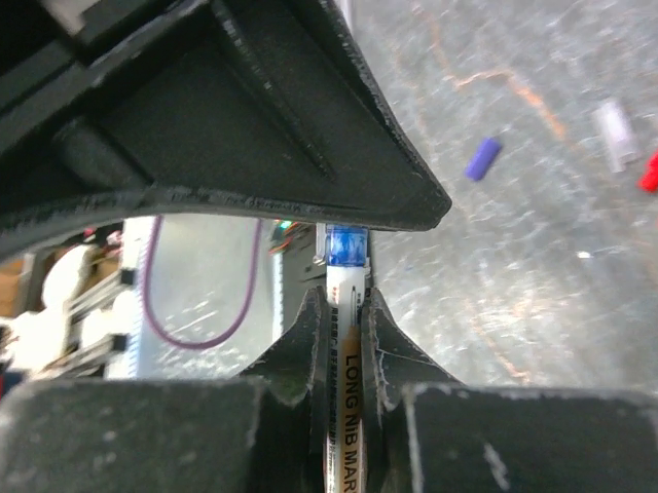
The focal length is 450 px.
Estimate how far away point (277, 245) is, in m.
0.452
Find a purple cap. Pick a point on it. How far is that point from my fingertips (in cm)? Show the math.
Where the fingertips would meet: pixel (347, 298), depth ~ 15.0 cm
Purple cap: pixel (489, 149), depth ~ 30.9 cm
Ahead = object depth - fingertip depth = 30.9 - 15.0 = 15.9 cm
Right of the fingertips ~ 9.7 cm
Down from the fingertips ~ -8.5 cm
Distance = sqrt(ahead**2 + right**2 + down**2) = sqrt(15.9**2 + 9.7**2 + (-8.5)**2) = 20.5 cm
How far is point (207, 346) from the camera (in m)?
0.519
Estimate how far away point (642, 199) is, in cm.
24.1
